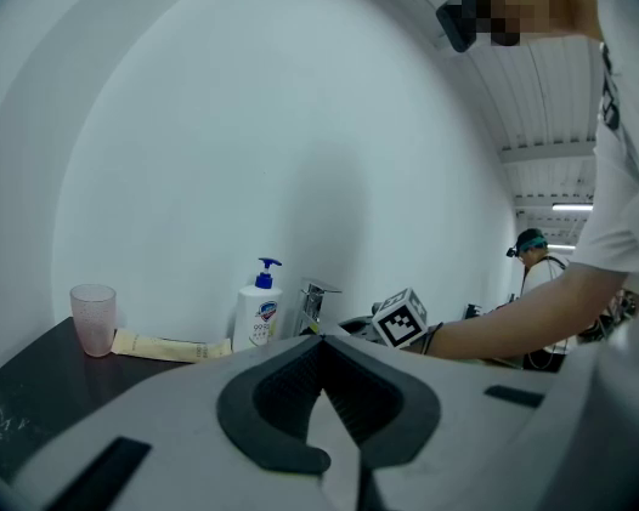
Need depth of the spot at (x=282, y=329) from the camera. (in cm) Roughly is fine.
=> 43 centimetres
Is the camera more than 40 centimetres away from the spot at (x=378, y=330)?
=> no
please estimate depth for the spot at (x=174, y=328)
(in cm) Roughly is fine.
=> 31 centimetres
From this vantage point, how far off is the spot at (x=475, y=135)? (in cm) Roughly is fine.
=> 105 centimetres
Estimate the camera's range to the spot at (x=329, y=101). (in cm) Roughly is fine.
=> 41 centimetres
